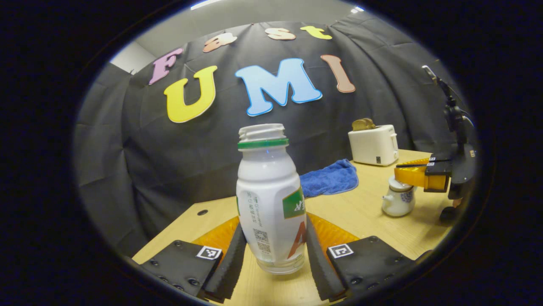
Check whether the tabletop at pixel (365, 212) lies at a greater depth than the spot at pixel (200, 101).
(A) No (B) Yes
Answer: (A)
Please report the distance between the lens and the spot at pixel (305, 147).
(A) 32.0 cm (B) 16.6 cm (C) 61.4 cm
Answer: (C)
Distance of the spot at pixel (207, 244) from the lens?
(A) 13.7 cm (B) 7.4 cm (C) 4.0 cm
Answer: (B)
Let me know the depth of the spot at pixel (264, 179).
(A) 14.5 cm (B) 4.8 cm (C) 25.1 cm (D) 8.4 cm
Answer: (D)
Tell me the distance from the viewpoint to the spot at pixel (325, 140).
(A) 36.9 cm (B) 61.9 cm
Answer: (B)
